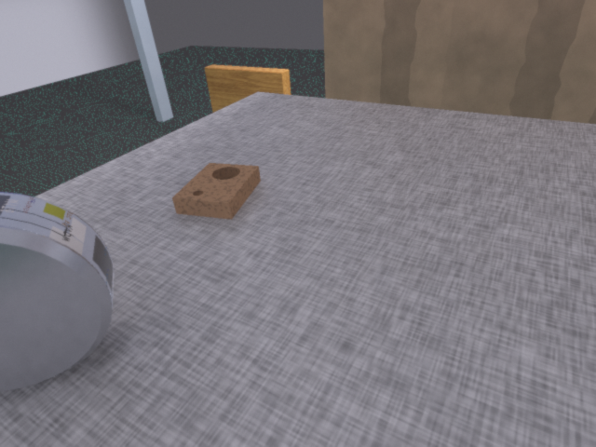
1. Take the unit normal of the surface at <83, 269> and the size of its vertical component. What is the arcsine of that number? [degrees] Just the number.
12
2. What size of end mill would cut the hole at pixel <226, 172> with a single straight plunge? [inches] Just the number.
1
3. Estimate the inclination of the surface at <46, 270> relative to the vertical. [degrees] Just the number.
0
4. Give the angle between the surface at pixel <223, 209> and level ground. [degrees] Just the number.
90
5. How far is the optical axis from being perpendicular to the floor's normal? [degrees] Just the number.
34
